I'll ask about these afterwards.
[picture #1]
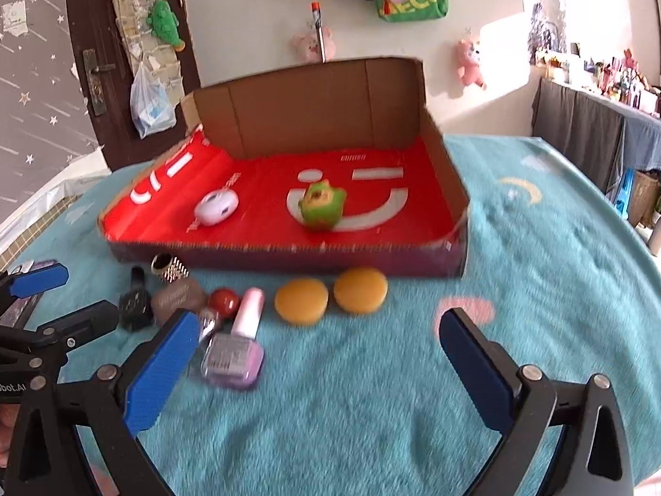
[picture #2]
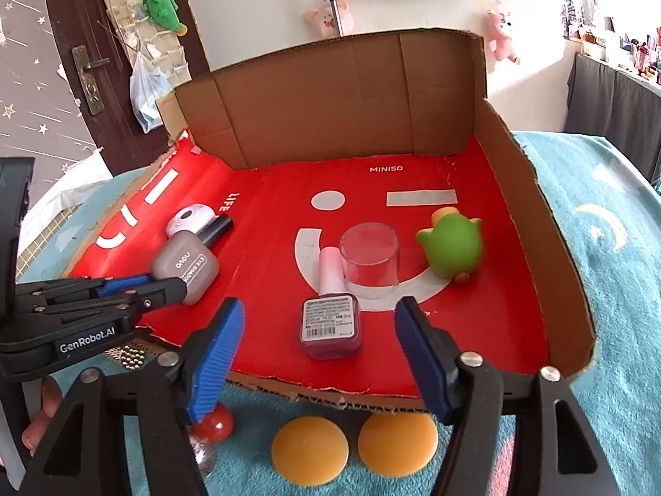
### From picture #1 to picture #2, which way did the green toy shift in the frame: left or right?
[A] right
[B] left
[A] right

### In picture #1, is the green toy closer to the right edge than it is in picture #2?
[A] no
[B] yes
[A] no

